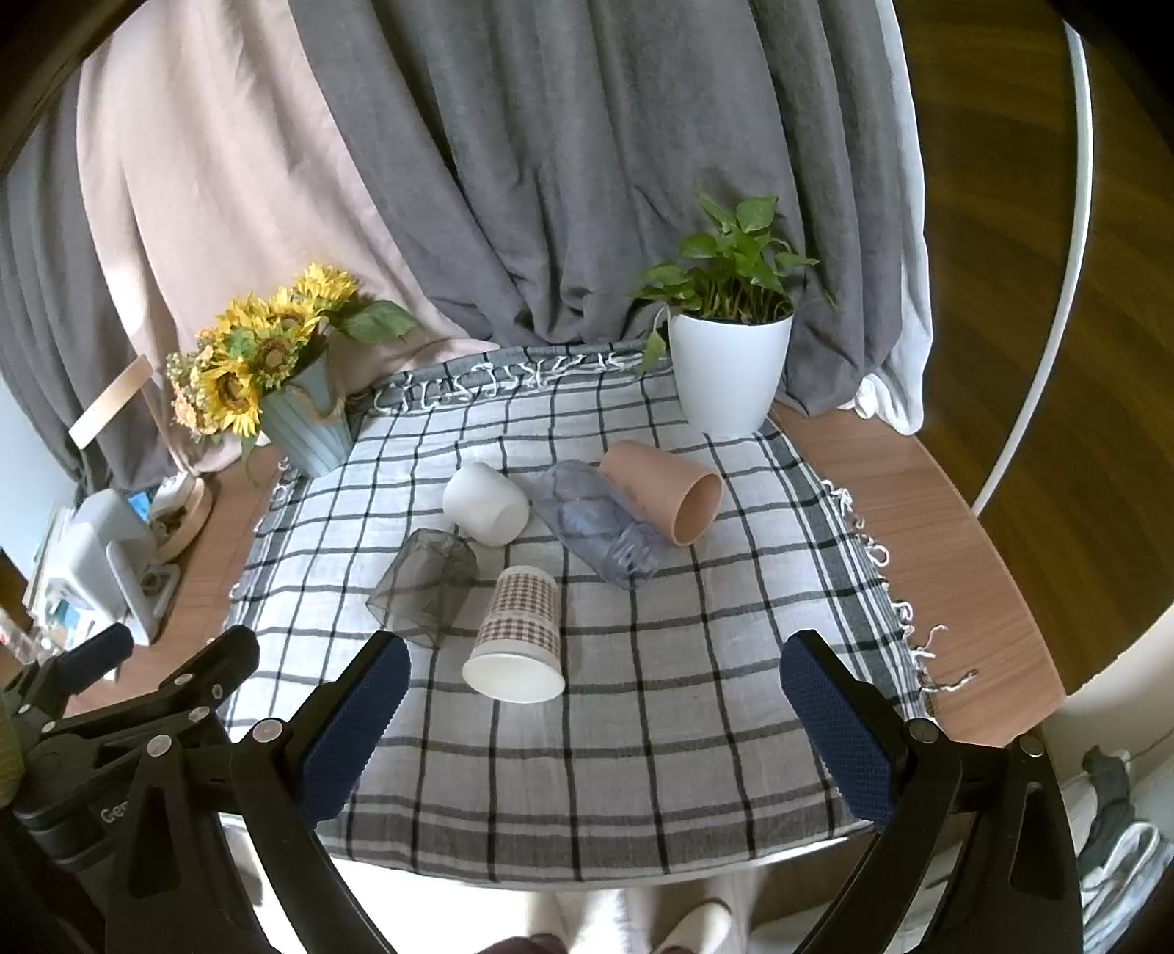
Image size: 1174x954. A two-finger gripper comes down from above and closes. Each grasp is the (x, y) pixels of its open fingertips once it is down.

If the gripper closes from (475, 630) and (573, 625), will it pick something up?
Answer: Yes

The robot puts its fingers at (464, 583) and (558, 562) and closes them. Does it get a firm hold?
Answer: No

